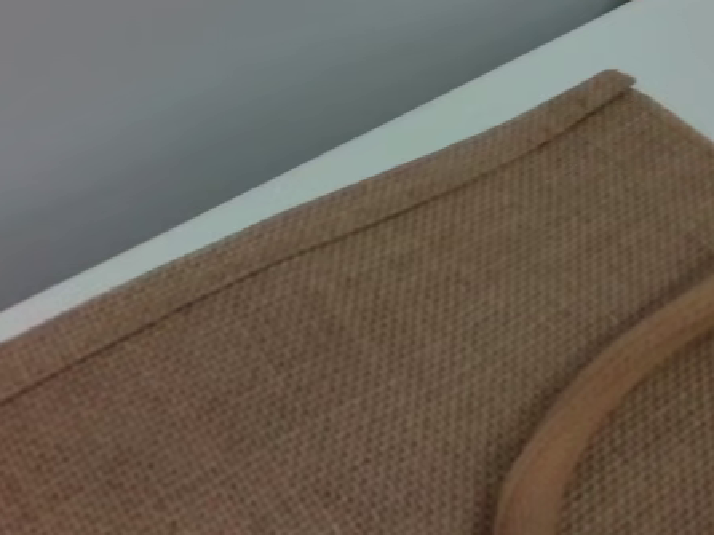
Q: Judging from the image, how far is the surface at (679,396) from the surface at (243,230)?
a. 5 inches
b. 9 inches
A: a.
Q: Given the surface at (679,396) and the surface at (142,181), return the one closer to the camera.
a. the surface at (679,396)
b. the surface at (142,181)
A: a.
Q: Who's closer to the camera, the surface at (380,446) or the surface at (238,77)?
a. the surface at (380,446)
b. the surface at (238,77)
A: a.
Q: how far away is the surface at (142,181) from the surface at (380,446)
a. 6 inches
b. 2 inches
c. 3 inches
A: a.
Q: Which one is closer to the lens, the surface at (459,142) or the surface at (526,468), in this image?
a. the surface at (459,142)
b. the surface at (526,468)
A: b.
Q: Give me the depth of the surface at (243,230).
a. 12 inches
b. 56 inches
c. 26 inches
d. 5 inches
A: a.
